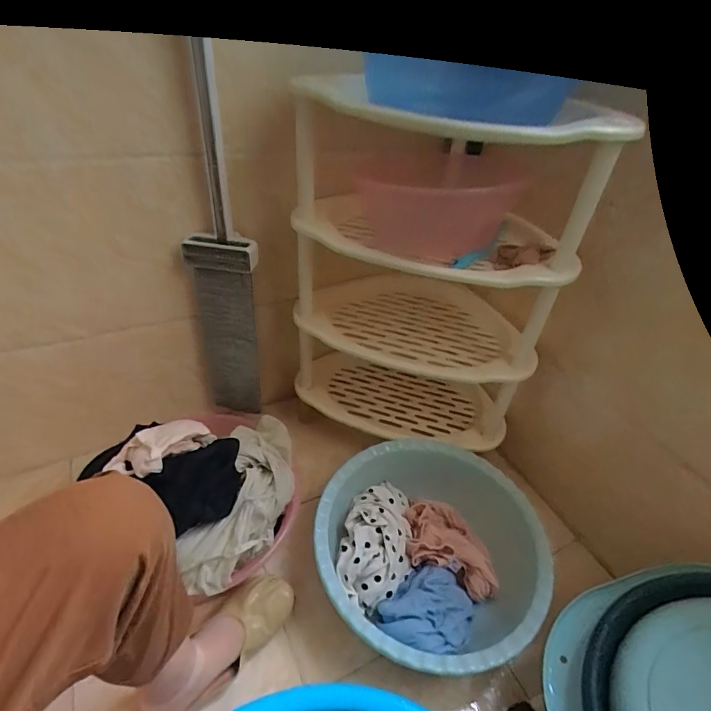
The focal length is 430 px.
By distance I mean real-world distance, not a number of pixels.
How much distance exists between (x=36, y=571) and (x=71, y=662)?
0.081 meters

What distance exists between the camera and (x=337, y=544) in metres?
0.750

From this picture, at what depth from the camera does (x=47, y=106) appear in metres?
0.531

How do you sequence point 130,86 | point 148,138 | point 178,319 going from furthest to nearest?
point 178,319 → point 148,138 → point 130,86

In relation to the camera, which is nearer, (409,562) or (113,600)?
(113,600)

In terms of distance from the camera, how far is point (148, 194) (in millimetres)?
652

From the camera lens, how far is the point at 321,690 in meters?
0.505

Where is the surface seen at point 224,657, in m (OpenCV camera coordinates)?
(-0.189, 0.436, 0.622)

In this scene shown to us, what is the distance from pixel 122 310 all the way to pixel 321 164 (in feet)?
1.436

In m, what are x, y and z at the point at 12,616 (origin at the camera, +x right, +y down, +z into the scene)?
(-0.224, 0.170, 0.281)

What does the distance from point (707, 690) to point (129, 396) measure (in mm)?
979

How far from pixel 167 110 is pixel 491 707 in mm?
918

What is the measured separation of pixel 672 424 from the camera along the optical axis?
0.725 m

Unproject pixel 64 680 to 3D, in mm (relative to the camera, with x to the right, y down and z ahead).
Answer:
(-213, 237, 315)

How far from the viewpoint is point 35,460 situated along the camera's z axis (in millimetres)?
863

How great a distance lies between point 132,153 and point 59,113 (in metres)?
0.125

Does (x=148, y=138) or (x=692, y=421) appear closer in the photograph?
(x=148, y=138)

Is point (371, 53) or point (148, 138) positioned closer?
point (371, 53)

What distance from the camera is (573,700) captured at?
0.540 m

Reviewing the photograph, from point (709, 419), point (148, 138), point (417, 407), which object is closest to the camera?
point (148, 138)

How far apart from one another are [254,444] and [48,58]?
22.52 inches

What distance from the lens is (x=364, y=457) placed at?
838mm

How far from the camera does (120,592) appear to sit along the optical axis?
1.053ft
